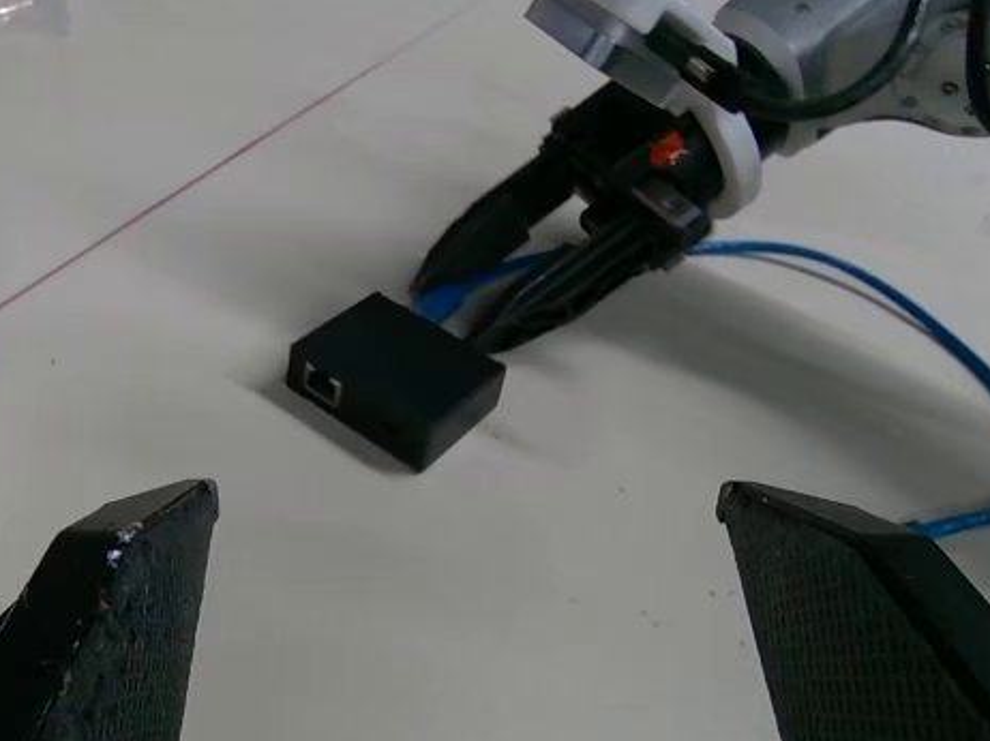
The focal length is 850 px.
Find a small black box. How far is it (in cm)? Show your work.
Pixel: (380, 365)
Edge pixels: (318, 329), (472, 425)
Size in the image = sqrt((472 - 318)^2 + (425 - 329)^2) = 181 px
True size: about 5.6 cm
Distance = focal length * true size / size in the image = 850 * 5.6 / 181 = 26.3 cm
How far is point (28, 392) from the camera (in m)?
0.249
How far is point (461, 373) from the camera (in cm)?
25.7
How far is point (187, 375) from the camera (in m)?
0.265
